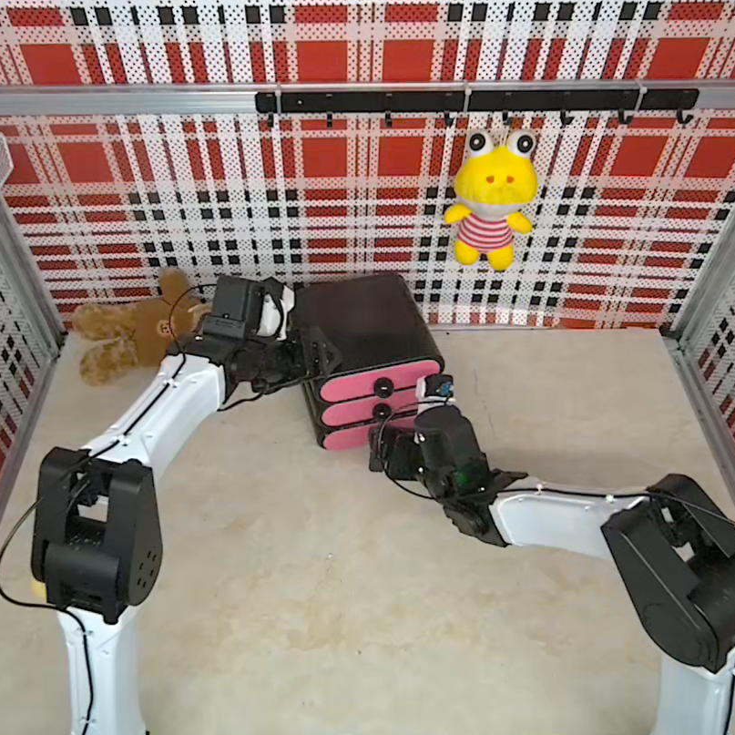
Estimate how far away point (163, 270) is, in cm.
116.5
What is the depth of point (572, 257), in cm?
117.7
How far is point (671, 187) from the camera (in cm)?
105.5
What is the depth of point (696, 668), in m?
0.521
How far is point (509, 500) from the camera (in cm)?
69.0
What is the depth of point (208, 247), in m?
1.155
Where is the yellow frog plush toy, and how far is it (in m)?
(494, 178), 0.937 m
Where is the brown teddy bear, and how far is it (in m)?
(123, 338), 1.148 m
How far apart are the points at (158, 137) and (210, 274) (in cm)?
27.9
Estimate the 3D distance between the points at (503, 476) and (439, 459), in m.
0.074
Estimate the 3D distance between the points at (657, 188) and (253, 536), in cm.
83.1
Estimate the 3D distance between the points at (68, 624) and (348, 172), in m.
0.756
